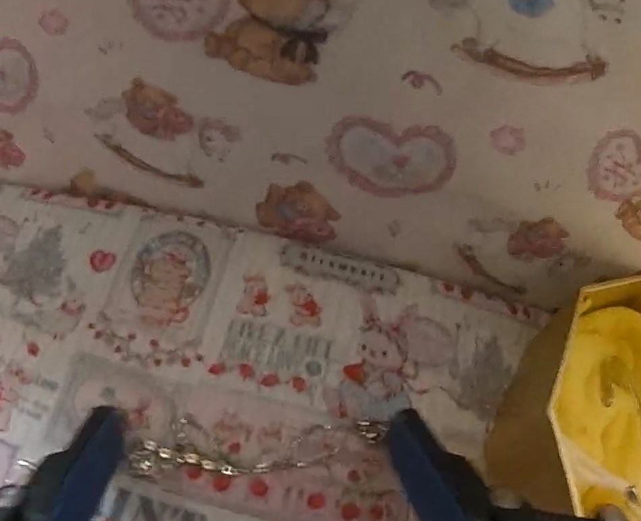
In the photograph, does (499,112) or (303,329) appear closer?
(499,112)

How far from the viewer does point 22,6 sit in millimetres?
79

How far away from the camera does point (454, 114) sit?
99 millimetres

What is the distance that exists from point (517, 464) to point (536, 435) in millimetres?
15

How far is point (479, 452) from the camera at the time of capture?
12.2 cm

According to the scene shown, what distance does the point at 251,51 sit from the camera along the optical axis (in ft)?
0.305

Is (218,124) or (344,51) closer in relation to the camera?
(344,51)

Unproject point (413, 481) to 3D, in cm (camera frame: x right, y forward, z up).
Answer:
(2.5, 9.2, -5.4)

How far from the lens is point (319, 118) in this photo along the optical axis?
10.8 centimetres

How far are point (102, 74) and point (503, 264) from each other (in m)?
0.146

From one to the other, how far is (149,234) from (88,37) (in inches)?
2.96

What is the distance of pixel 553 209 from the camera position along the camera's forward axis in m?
0.117

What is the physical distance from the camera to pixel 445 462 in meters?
0.085

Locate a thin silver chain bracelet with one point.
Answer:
[228, 468]

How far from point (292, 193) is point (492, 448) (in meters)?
0.106

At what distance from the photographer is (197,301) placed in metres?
0.132

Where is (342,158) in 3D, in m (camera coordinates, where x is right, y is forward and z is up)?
(0.007, 0.118, 0.029)
